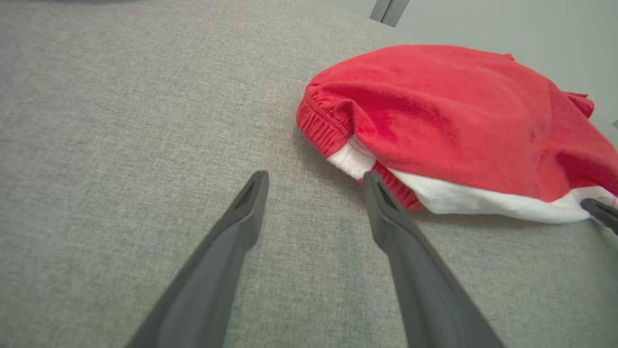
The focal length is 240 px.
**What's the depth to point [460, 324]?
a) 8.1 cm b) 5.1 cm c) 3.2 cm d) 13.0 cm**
b

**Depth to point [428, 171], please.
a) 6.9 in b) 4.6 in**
b

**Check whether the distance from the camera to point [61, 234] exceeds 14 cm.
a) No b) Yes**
a

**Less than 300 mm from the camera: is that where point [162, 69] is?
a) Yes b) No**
a

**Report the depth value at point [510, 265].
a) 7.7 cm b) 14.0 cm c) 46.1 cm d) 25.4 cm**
b

